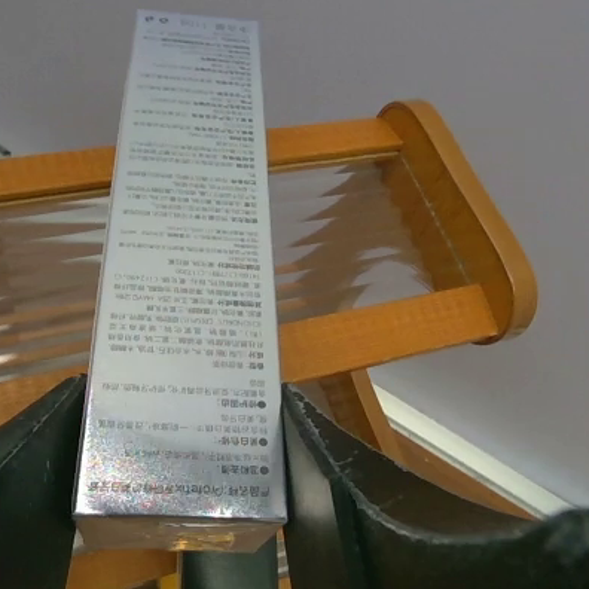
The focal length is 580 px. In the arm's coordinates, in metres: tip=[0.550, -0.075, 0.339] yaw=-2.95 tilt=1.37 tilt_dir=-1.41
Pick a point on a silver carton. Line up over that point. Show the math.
Silver carton: at (182, 436)
Going straight down, the gripper lands at: (181, 395)
Gap right in the picture ~ -0.002 m
Gap up in the picture ~ -0.017 m
Picture right, in the arm's axes = (cos(yaw), sin(yaw)) = (cos(-2.95), sin(-2.95)) = (-0.982, -0.190)
Picture up, in the arm's axes = (-sin(yaw), cos(yaw)) = (0.190, -0.982)
Move = gap right * picture right + gap up * picture up = -0.002 * (-0.982, -0.190) + (-0.017) * (0.190, -0.982) = (-0.001, 0.017) m
New position = tip + move = (0.550, -0.075) + (-0.001, 0.017) = (0.549, -0.058) m
Distance to move = sqrt((-0.001)**2 + 0.017**2) = 0.017 m
Already lined up (within 0.02 m)? 0.017 < 0.02, so yes
